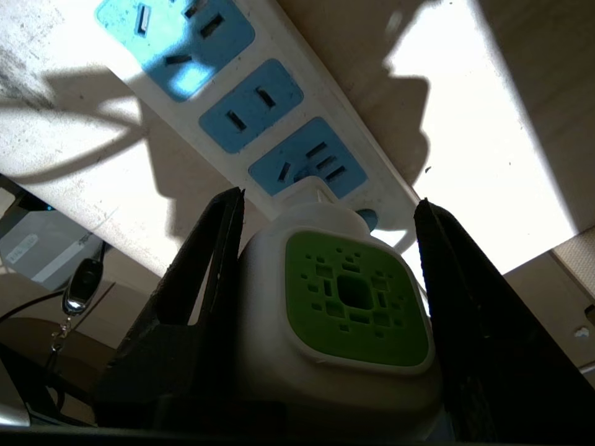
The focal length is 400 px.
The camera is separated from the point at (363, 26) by 15 cm.
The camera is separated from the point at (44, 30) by 14 cm.
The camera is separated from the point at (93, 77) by 15 cm.
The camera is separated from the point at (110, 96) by 16 cm.
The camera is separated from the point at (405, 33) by 15 cm.
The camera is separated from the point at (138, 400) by 6 cm.
